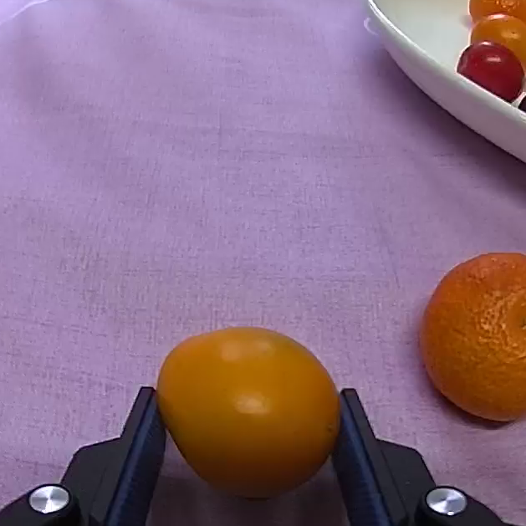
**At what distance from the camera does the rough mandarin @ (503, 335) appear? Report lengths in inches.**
Depth: 4.3 in.

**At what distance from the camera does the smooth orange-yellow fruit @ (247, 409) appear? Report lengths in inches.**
Depth: 3.7 in.

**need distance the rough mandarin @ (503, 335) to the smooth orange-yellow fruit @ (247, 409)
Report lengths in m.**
The distance is about 0.064 m.

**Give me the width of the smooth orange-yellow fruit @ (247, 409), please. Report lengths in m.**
About 0.034 m.

